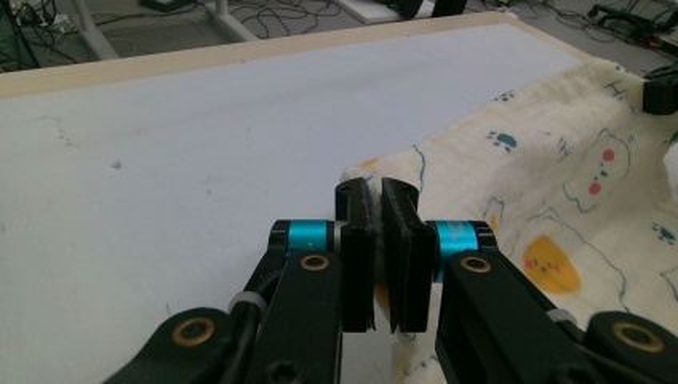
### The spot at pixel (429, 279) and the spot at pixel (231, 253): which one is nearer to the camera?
spot at pixel (429, 279)

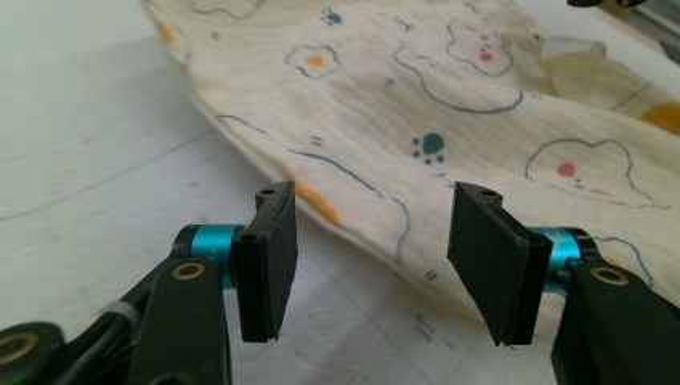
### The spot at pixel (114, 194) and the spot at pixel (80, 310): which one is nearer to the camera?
spot at pixel (80, 310)

